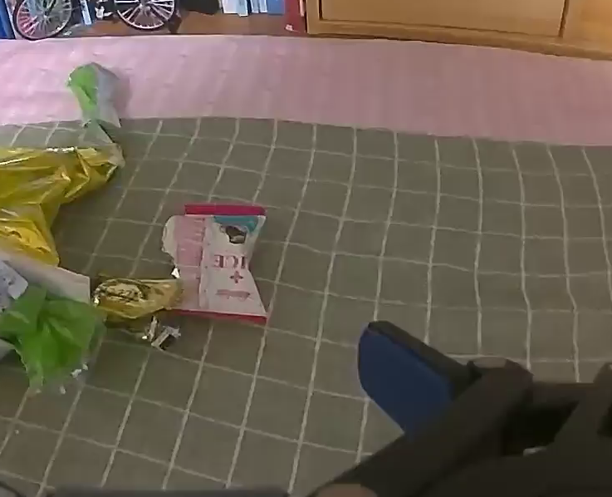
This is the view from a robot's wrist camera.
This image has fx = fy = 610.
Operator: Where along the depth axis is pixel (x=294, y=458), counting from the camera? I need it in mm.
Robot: 300 mm
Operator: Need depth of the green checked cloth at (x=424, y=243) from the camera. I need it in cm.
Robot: 38.5 cm
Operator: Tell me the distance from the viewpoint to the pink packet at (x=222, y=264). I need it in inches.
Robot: 13.6 in
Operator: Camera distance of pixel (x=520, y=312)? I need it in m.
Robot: 0.351 m
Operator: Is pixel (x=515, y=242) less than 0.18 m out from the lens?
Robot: Nope
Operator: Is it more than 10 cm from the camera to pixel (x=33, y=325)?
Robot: Yep
